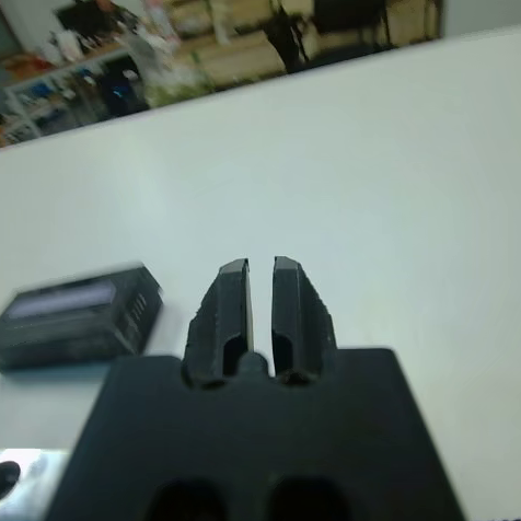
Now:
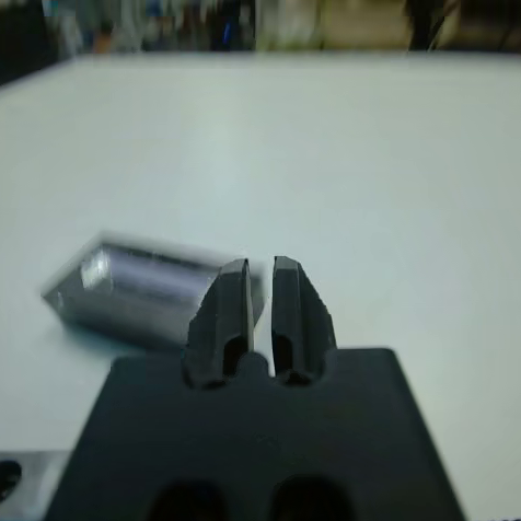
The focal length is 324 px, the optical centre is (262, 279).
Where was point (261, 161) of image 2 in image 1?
[150, 198]
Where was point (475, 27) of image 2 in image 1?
[333, 36]
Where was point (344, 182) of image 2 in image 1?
[218, 195]
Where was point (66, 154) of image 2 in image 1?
out of view
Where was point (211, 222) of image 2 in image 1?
[115, 257]
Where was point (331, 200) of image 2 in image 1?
[210, 212]
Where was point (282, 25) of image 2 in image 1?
[166, 75]
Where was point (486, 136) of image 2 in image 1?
[322, 131]
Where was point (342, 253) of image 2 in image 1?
[221, 248]
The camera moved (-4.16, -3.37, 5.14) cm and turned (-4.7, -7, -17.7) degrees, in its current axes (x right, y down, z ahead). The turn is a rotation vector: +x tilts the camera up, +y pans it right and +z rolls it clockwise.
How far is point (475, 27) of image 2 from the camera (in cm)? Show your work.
In image 1: (333, 36)
Lens distortion: too large to triangulate
Estimated depth ≈ 183.8 cm
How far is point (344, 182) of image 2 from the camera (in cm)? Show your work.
In image 1: (218, 195)
Lens distortion: small
Without the rotation = (218, 195) rotated by (4.7, 7, 17.7) degrees = (289, 163)
Shift in x = 289 - 344 = -55 px
Pixels from centre = 289 - 262 = 27 px
Depth = (focal length · move right - pixels from centre · move ahead) / shift = (324 · (-4.16) - 27 · 5.14) / (-55) = (-1347.84 - 138.78) / (-55) = -1486.62 / (-55) = 27.0 cm
